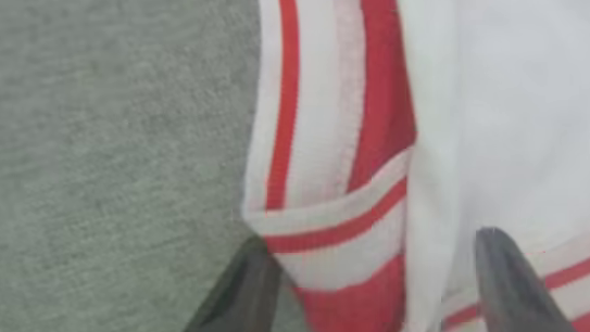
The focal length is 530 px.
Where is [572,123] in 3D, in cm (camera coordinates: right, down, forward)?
(6.3, -1.1, 11.4)

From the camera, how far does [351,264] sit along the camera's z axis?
0.110m

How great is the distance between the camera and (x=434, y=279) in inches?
4.13

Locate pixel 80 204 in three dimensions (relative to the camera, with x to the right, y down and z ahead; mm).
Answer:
(-43, 8, 119)

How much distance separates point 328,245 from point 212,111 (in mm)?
39

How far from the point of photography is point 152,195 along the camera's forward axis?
0.119m

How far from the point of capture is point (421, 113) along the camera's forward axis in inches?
4.14

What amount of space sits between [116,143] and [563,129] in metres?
0.097

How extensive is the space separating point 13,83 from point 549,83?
4.46 inches

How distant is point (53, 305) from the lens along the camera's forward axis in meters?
0.116

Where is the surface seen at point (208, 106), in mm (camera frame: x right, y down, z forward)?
(-18, -13, 122)

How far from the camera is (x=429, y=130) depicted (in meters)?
0.104

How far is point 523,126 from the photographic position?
112 mm

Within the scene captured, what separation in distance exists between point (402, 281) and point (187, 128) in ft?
0.185

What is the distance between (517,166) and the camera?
113 mm

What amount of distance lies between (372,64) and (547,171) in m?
0.047

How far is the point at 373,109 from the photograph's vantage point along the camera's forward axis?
11.7 cm

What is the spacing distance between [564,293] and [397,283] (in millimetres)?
43
